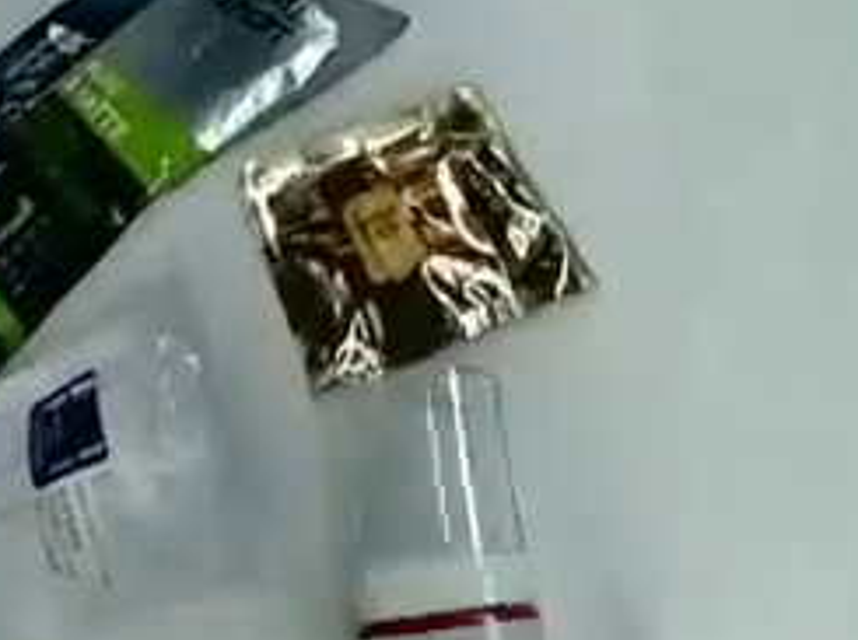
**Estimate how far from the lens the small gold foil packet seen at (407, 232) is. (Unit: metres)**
About 0.159 m

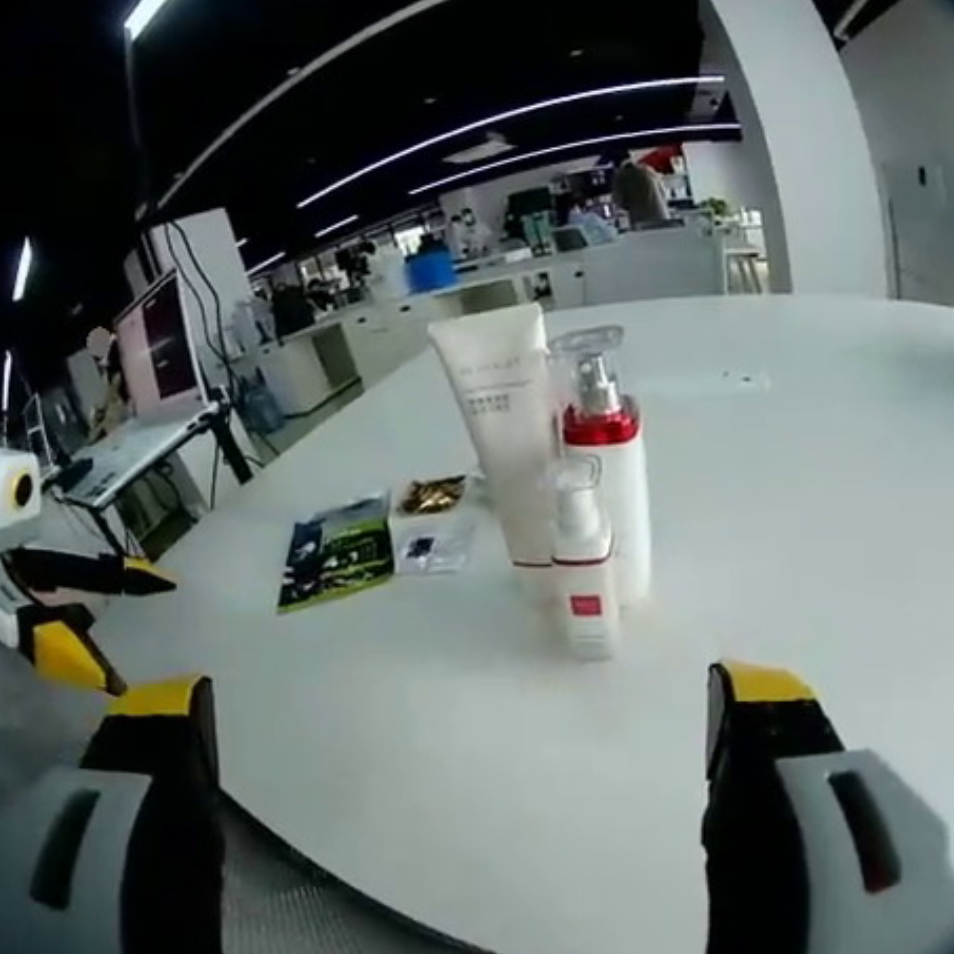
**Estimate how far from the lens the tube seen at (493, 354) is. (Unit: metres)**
About 0.214 m

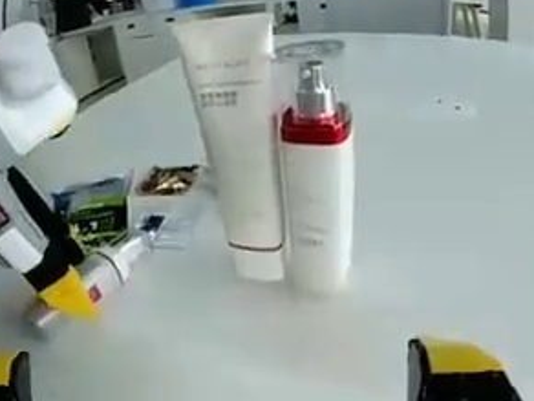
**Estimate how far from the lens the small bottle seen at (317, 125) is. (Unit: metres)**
About 0.198 m

